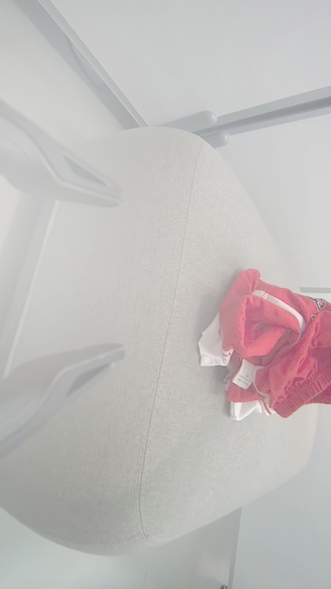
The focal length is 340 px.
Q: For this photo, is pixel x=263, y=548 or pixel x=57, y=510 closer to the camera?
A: Pixel x=57, y=510
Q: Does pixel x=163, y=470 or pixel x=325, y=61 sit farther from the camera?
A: Pixel x=325, y=61
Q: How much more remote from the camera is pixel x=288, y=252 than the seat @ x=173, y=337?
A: 39.2 inches
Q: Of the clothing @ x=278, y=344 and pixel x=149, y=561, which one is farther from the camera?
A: Pixel x=149, y=561
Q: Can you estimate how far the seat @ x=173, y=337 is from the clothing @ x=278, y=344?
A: 4.8 inches
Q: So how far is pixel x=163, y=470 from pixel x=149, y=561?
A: 35.1 inches
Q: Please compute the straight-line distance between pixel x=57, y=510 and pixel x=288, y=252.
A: 49.6 inches
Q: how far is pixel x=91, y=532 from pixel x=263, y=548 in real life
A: 59.3 inches
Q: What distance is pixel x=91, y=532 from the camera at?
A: 14.3 inches
